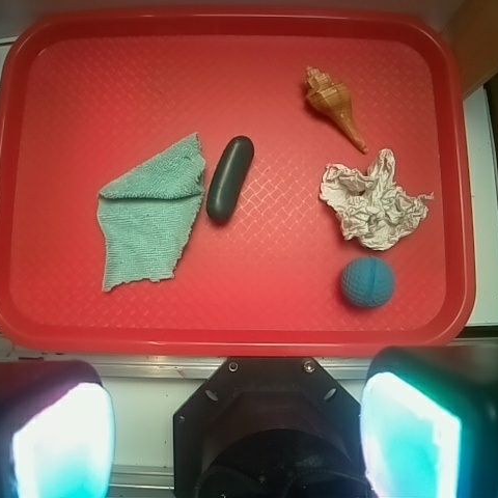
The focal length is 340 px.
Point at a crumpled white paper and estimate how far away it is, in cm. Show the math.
Pixel: (372, 197)
Endpoints: (338, 164), (407, 236)
Size in pixels = sqrt((407 - 338)^2 + (236 - 164)^2) = 100 px
True size ≈ 7.7 cm
Distance = focal length * true size / size in pixels = 340 * 7.7 / 100 = 26.2 cm
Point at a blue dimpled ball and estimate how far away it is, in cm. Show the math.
Pixel: (368, 283)
Endpoints: (341, 282), (394, 282)
Size in pixels = 394 - 341 = 53 px
True size ≈ 3.8 cm
Distance = focal length * true size / size in pixels = 340 * 3.8 / 53 = 24.4 cm
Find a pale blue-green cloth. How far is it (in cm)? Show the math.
Pixel: (150, 218)
Endpoints: (148, 160), (158, 281)
Size in pixels = sqrt((158 - 148)^2 + (281 - 160)^2) = 121 px
True size ≈ 9.6 cm
Distance = focal length * true size / size in pixels = 340 * 9.6 / 121 = 27.0 cm
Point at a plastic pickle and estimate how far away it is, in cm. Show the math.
Pixel: (229, 178)
Endpoints: (213, 221), (244, 136)
Size in pixels = sqrt((244 - 213)^2 + (221 - 136)^2) = 90 px
True size ≈ 6.9 cm
Distance = focal length * true size / size in pixels = 340 * 6.9 / 90 = 26.1 cm
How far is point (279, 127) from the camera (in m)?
0.278
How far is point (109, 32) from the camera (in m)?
0.284
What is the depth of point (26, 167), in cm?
27.8
